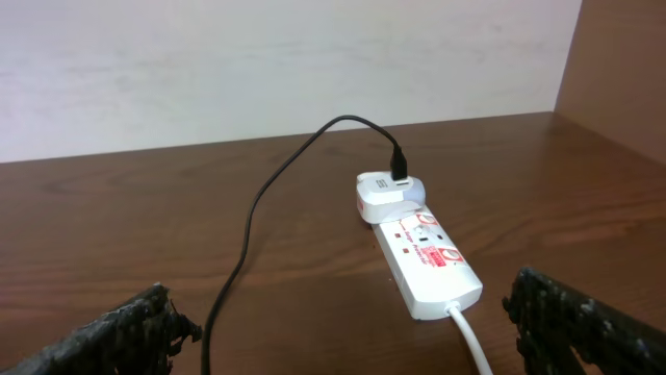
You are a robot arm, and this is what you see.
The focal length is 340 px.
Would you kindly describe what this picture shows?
Two dark, textured gripper fingers frame a brown wood-look surface, where a white power strip holds a white adapter with a black cable plugged into it, in front of a pale wall.
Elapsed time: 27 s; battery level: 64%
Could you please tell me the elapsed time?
27 s
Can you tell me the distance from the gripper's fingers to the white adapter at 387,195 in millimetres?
259
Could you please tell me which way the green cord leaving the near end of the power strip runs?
That cord is white, not green; it runs toward the bottom right.
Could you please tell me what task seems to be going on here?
Plugging in or unplugging a cable
